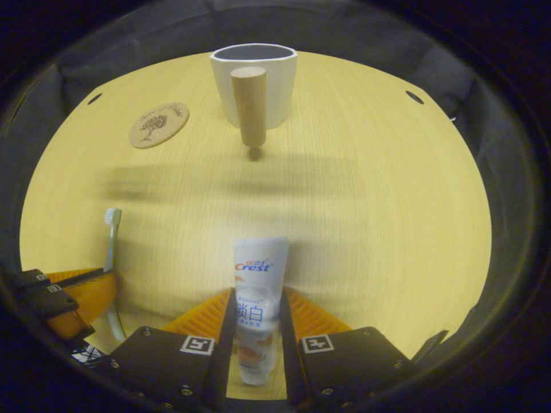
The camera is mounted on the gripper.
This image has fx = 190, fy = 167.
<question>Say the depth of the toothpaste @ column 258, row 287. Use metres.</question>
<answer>0.114 meters.</answer>
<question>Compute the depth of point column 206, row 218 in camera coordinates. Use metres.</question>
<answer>0.152 meters.</answer>
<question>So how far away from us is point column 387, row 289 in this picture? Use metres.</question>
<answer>0.139 meters.</answer>
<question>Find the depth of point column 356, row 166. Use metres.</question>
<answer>0.175 meters.</answer>
